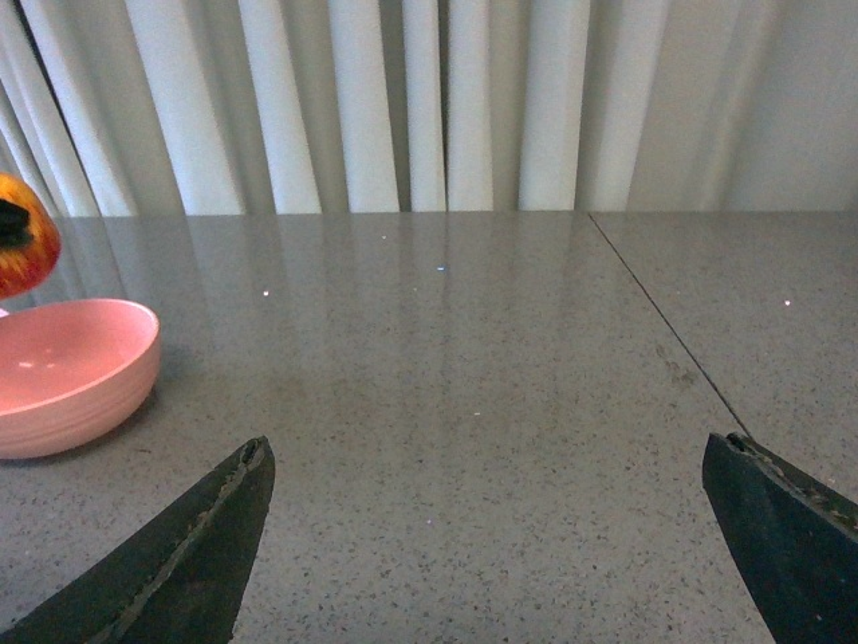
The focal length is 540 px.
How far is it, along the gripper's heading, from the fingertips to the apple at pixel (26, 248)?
22.5 centimeters.
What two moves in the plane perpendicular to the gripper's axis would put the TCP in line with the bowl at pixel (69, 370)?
27.2 centimeters to the left, 15.0 centimeters down.
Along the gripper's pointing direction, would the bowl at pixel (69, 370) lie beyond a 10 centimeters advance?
Yes.
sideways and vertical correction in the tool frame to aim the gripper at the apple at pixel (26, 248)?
25.3 centimeters to the left, 4.9 centimeters down.
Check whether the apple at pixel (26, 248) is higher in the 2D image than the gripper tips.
Yes.
